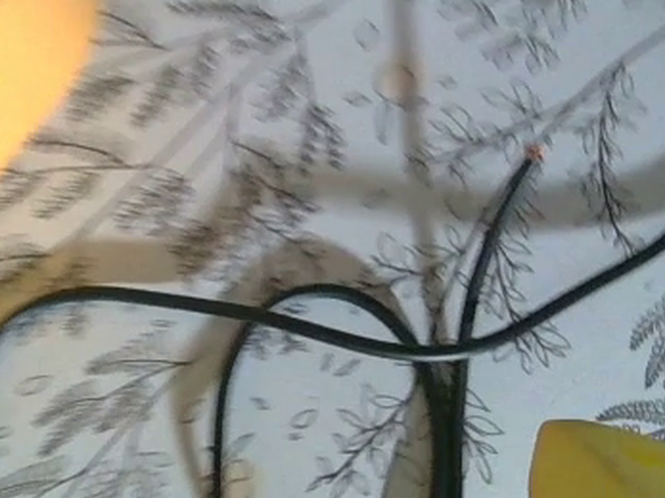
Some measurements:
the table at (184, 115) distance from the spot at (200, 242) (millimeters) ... 31
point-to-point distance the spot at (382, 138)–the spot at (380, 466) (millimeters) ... 71
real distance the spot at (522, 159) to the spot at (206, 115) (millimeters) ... 72
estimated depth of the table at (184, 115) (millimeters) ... 172
